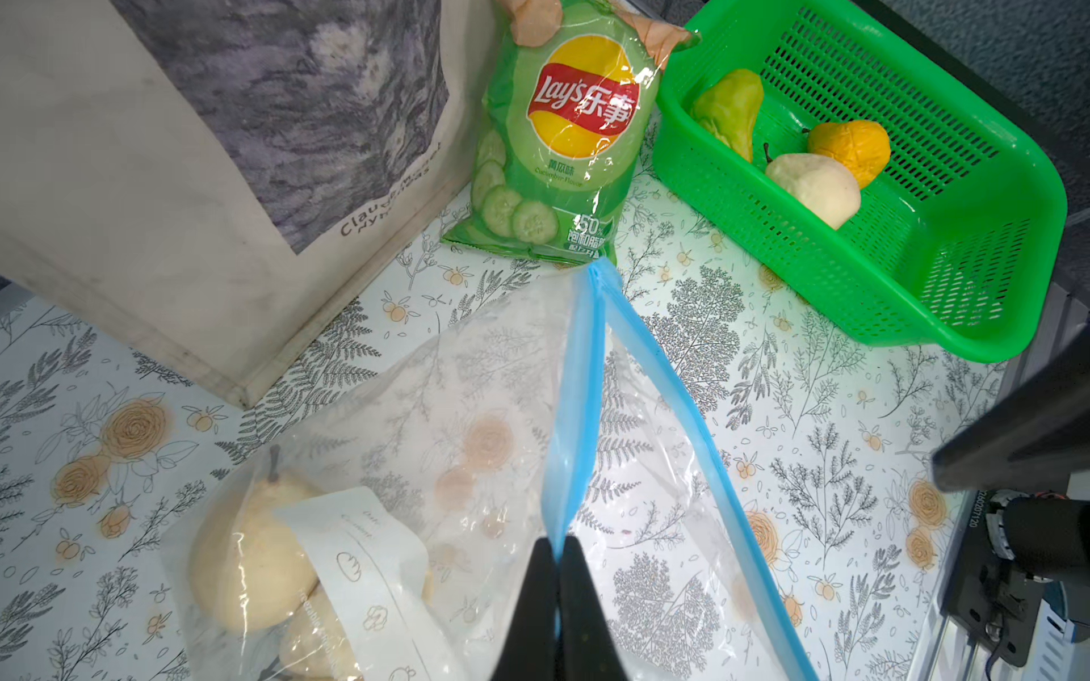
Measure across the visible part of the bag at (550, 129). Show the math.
Real span ≈ 12.4 cm
Opposite edges: (485, 108), (636, 158)
Span in the image = √((636 − 485)² + (158 − 108)²) = 159 px
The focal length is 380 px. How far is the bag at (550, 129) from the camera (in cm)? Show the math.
Depth = focal length × real span / span in the image = 380 × 12.4 / 159 = 29.6 cm
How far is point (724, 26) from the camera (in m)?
0.381
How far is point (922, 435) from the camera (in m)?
0.374
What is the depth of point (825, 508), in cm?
33.9
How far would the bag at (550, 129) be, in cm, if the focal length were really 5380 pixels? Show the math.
Depth = focal length × real span / span in the image = 5380 × 12.4 / 159 = 419.6 cm
